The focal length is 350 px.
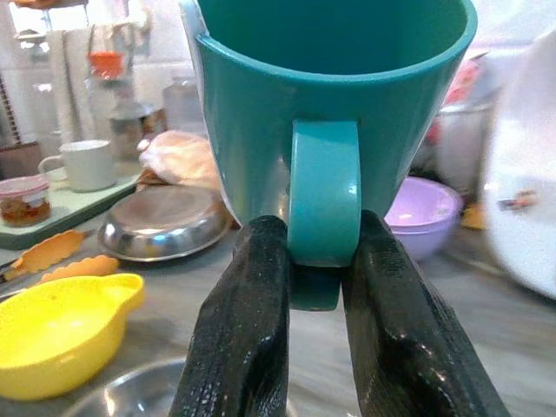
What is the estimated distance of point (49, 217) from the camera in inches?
21.91

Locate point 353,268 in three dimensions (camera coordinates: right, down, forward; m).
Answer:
(0.016, 0.015, 0.077)

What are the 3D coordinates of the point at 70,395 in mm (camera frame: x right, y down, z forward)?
(-158, 148, 265)

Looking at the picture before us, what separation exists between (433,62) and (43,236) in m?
0.59

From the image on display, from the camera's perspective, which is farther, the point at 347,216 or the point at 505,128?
the point at 505,128

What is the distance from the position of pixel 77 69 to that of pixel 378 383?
1.14m

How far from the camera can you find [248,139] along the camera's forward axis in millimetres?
96

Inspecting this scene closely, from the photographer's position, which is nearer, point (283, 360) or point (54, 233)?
point (283, 360)

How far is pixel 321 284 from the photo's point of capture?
8.7 cm

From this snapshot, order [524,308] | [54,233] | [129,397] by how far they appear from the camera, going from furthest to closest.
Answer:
[54,233] → [524,308] → [129,397]

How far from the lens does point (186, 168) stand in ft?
1.82

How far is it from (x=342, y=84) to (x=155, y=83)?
3.142 ft

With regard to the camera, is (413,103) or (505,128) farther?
(505,128)

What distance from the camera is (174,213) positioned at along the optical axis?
463 millimetres

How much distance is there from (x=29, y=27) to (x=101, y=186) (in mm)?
792

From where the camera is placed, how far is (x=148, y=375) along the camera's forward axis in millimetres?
252

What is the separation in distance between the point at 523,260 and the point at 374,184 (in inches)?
12.84

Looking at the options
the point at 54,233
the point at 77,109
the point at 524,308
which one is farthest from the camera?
the point at 77,109

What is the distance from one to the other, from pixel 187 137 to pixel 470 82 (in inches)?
18.24

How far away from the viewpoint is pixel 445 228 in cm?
38.1

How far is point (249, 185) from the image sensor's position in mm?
115

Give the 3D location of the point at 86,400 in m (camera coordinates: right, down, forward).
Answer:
(-0.128, 0.133, 0.232)

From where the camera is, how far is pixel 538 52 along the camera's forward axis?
0.42 metres
